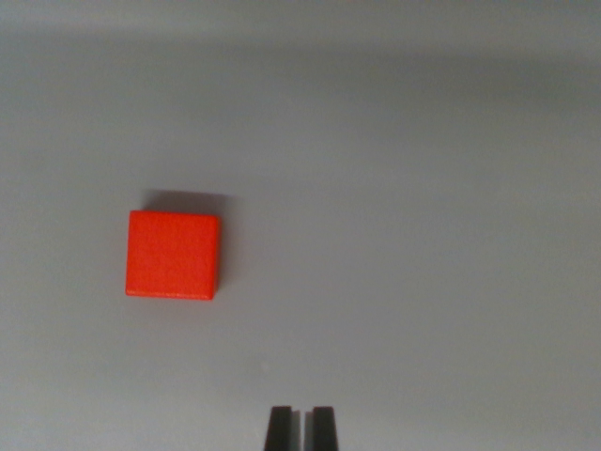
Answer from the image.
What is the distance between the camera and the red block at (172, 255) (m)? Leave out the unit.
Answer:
0.293
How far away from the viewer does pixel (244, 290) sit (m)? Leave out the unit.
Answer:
0.316
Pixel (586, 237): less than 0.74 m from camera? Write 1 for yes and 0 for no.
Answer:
1
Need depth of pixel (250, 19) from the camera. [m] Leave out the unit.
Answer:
0.308
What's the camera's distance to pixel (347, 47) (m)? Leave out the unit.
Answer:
0.311
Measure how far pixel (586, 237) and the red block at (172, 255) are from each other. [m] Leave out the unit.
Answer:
0.225
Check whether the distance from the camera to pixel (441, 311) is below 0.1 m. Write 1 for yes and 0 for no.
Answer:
0
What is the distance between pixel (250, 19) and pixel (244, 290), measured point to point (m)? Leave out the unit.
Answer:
0.146
